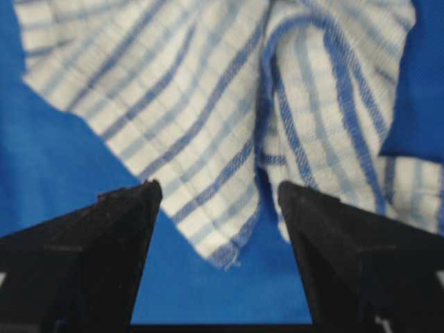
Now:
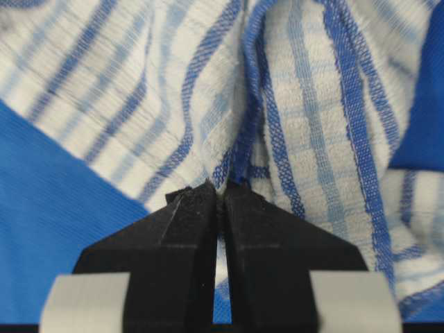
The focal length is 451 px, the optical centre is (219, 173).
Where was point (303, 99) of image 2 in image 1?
[309, 99]
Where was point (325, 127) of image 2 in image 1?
[326, 121]
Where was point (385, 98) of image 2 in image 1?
[372, 99]
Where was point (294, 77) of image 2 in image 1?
[301, 82]
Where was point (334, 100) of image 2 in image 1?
[332, 100]
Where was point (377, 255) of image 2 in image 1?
hidden
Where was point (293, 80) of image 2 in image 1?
[300, 85]
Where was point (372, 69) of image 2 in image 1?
[362, 76]
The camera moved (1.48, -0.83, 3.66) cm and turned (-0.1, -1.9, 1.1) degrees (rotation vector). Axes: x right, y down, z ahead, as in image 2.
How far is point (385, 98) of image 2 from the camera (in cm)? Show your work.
In image 1: (372, 99)
Lens distortion: small
Without the rotation = (372, 99) rotated by (0.1, 1.9, -1.1) degrees = (387, 94)
Disparity in y = 94 - 98 = -4 px, too small to triangulate
Depth: about 16.7 cm
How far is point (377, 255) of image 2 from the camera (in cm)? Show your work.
In image 1: hidden, so can't triangulate
Depth: about 17.6 cm
